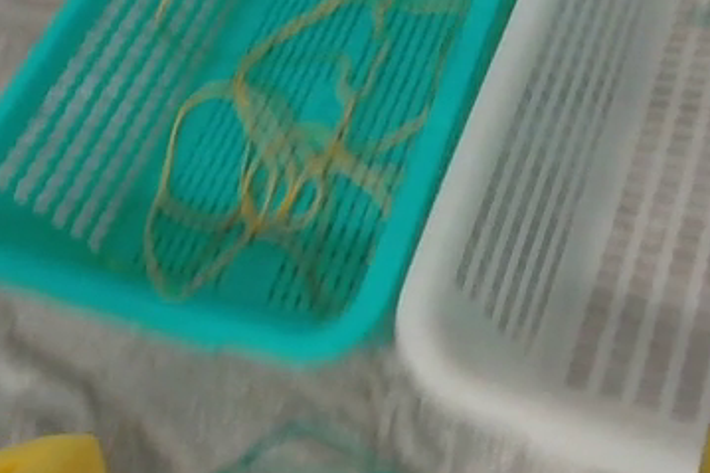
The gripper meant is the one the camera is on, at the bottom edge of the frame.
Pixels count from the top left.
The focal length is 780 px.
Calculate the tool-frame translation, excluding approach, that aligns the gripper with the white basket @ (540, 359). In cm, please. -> Right by 6.7 cm / down by 15.6 cm.
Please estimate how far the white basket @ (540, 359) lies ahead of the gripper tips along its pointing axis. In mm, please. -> 213 mm.
